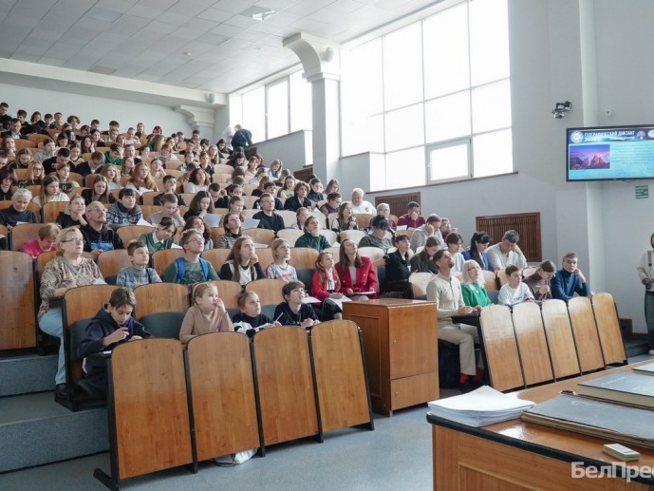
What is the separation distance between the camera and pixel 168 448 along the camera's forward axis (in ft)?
9.03

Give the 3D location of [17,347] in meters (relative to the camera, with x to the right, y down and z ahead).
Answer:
(-1.97, 0.65, 3.56)

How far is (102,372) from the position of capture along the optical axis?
2944 millimetres

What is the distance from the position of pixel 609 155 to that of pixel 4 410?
20.8 ft

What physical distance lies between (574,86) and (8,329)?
641 cm

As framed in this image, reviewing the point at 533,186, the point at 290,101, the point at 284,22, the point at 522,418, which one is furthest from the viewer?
the point at 290,101

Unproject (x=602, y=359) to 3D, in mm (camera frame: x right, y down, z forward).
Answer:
(2481, 1027, 5061)

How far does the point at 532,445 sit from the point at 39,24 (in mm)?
10596

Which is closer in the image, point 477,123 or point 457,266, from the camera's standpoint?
point 457,266

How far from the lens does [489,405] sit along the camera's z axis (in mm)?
1225

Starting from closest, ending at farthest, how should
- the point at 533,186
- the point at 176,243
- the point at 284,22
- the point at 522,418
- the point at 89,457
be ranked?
the point at 522,418 < the point at 89,457 < the point at 176,243 < the point at 533,186 < the point at 284,22

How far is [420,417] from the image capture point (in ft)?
12.2

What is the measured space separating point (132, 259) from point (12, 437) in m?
1.40

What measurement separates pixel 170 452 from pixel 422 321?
6.25 feet

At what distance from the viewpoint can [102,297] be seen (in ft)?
11.0

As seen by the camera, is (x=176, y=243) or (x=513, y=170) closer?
(x=176, y=243)

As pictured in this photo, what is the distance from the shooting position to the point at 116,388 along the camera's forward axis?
2659 millimetres

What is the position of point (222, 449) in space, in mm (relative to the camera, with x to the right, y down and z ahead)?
(-542, 1060, 2914)

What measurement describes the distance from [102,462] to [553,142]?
20.9ft

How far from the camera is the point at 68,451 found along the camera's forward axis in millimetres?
2919

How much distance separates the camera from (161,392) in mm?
2792

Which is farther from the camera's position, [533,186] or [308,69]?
[308,69]

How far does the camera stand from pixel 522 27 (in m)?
7.57
